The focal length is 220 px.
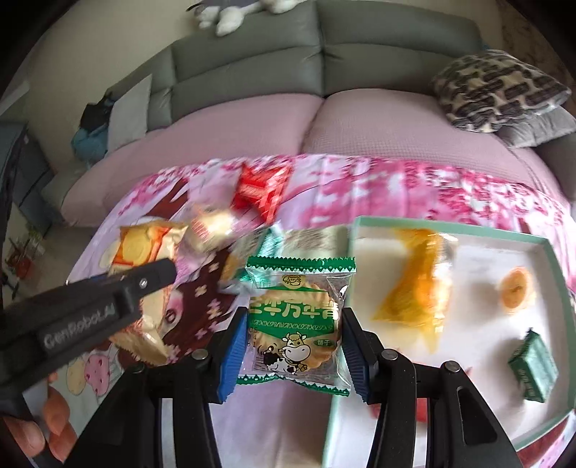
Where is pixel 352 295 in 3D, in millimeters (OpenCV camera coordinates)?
(54, 37, 190)

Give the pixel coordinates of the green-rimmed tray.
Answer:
(449,234)

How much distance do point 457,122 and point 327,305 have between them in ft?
1.76

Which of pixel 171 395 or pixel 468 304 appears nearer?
pixel 171 395

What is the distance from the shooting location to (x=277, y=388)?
156mm

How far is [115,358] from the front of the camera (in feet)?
0.60

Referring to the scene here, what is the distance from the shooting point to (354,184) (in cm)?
28.0

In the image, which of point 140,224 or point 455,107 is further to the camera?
point 455,107

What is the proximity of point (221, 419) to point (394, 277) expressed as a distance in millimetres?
203

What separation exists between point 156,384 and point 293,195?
0.26m

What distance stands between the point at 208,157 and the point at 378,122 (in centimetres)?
38.4

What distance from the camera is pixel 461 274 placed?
6.98 inches

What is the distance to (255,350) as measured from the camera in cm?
10.5

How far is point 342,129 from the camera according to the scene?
1.329 ft

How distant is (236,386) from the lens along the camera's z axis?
161 mm

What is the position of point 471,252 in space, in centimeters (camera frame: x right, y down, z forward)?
(20.0, -0.2, 18.8)

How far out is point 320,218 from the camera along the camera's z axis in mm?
255
